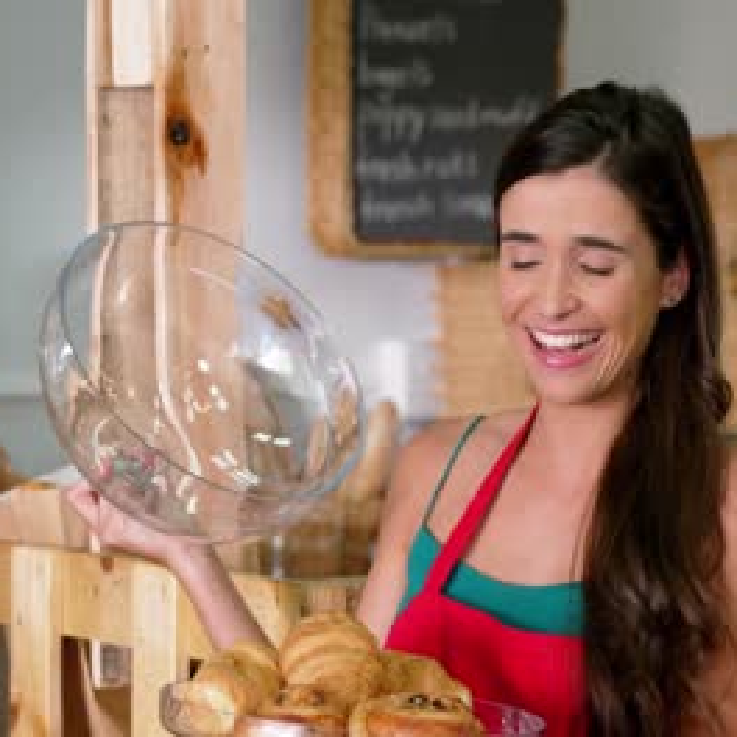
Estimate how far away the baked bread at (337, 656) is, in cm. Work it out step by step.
Endpoints: (279, 664), (383, 665)
Actual size ≈ 6.5 cm
Size in the image = √((383 - 279)² + (665 - 664)²) = 104 px
Focal length ≈ 2030 px
Depth = focal length · actual size / size in the image = 2030 · 6.5 / 104 = 126.9 cm
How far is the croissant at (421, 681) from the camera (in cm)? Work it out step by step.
Endpoints: (382, 675), (469, 690)
Actual size ≈ 5.6 cm
Size in the image = √((469 - 382)² + (690 - 675)²) = 88 px
Depth = focal length · actual size / size in the image = 2030 · 5.6 / 88 = 129.2 cm
